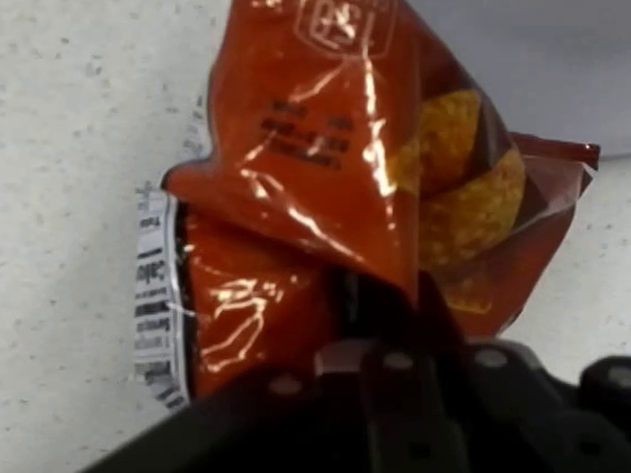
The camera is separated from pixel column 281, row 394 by 0.12 metres.
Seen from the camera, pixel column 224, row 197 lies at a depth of 0.14 metres.
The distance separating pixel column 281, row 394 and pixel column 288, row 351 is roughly 0.03 metres.
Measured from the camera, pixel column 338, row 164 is 0.13 metres away.
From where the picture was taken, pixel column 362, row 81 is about 0.14 metres away.
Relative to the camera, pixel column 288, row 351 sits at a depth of 0.14 metres.
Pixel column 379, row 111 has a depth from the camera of 0.13 metres.
